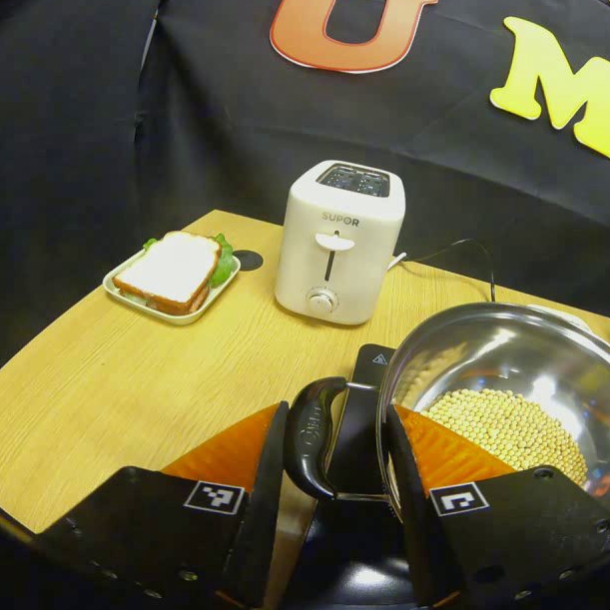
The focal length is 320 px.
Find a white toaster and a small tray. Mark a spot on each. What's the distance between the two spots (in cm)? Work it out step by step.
White toaster: pixel (342, 221), depth ≈ 29.0 cm
Small tray: pixel (121, 296), depth ≈ 28.7 cm
Difference in the image plane ≈ 25.7 cm
Depth difference = 29.0 - 28.7 = 0.3 cm
Distance = sqrt(difference in the image plane^2 + depth difference^2) = sqrt(25.7^2 + 0.3^2) = 25.7 cm
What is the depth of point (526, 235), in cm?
60.5
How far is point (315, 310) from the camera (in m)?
0.342
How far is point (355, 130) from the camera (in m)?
0.521
